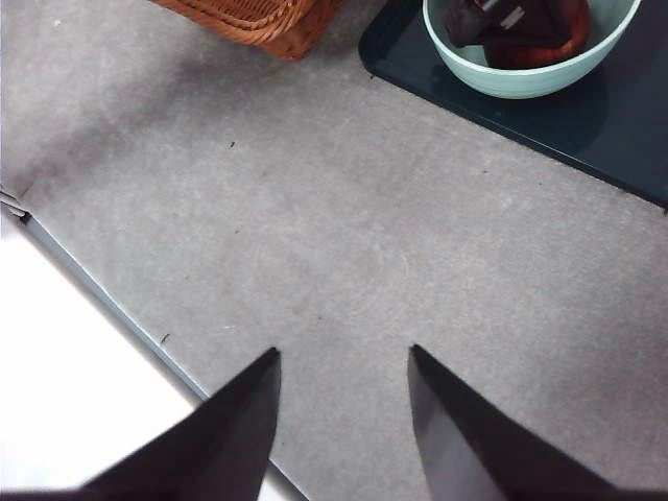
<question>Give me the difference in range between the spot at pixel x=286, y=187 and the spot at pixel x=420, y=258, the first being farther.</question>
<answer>My estimate is 48mm.</answer>
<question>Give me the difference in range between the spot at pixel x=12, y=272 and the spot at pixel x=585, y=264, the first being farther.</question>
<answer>My estimate is 136mm.</answer>
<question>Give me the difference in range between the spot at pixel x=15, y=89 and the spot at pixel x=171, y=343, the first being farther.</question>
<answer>My estimate is 154mm.</answer>
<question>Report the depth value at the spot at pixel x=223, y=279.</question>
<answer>339mm from the camera.</answer>
